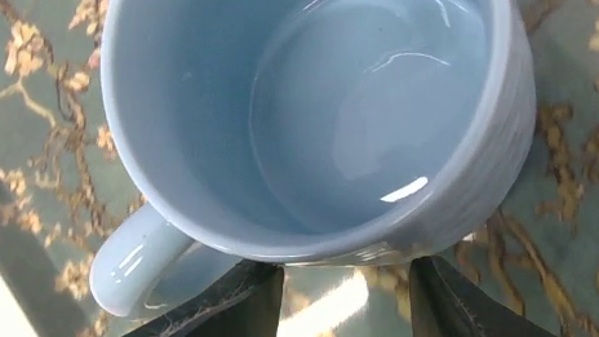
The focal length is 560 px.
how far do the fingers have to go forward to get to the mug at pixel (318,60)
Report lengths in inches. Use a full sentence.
Along the gripper's pointing direction, the mug at pixel (318,60) lies ahead of the fingertips by 1.8 in.
